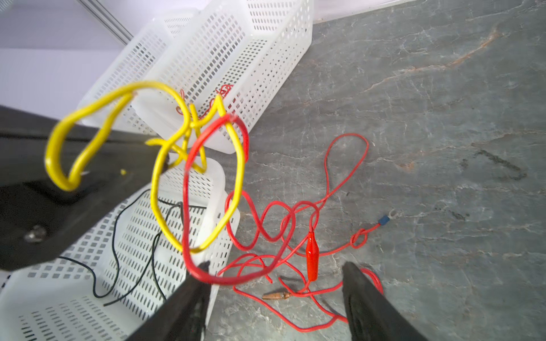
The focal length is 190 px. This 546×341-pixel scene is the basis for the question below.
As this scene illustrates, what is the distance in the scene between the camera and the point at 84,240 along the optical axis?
350mm

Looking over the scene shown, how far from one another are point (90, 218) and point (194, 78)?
41.5 centimetres

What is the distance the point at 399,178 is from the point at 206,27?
475mm

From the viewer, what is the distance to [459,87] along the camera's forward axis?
0.814ft

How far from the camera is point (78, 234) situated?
0.332 ft

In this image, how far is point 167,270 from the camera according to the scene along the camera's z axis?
0.999ft

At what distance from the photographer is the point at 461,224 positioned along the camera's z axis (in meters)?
0.194

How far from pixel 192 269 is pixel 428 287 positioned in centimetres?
22.1

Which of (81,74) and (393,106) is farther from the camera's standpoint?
(81,74)

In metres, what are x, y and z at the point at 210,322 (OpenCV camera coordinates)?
(-0.086, 0.195, 0.252)

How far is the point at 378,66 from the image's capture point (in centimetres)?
31.1

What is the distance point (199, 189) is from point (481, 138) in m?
0.363

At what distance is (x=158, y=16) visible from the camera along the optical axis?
56.3 cm

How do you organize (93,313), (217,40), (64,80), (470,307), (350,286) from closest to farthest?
(350,286), (470,307), (93,313), (217,40), (64,80)

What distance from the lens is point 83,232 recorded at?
0.103 meters

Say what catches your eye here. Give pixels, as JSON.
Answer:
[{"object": "thick red cable", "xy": [186, 207]}, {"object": "red clip", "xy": [311, 253]}]

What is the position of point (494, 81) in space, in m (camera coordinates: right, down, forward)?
(0.269, -0.095, 0.235)

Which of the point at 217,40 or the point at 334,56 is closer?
the point at 334,56
